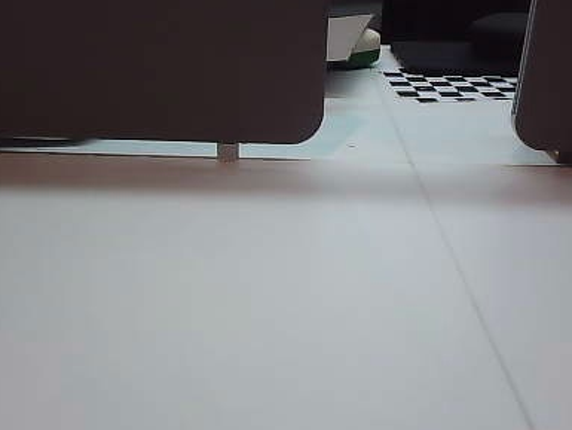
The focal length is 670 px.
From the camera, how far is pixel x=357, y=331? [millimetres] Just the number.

438

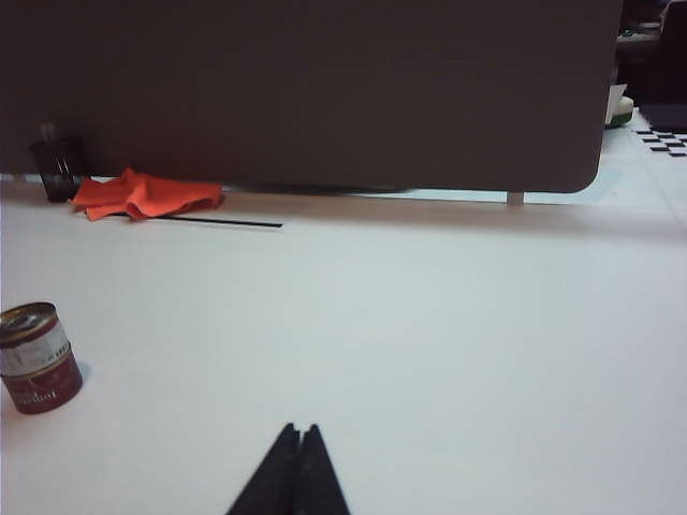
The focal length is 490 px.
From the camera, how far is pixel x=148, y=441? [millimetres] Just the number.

361

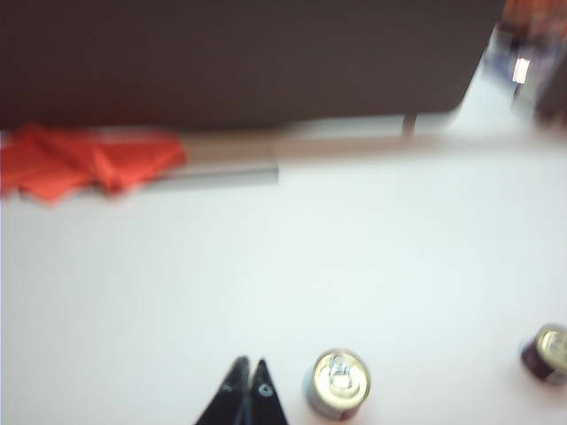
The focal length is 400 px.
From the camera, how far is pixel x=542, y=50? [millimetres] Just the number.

1085

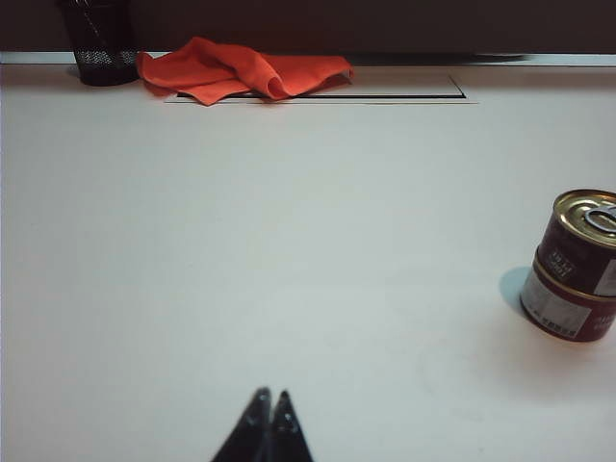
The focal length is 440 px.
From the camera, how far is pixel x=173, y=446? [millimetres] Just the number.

211

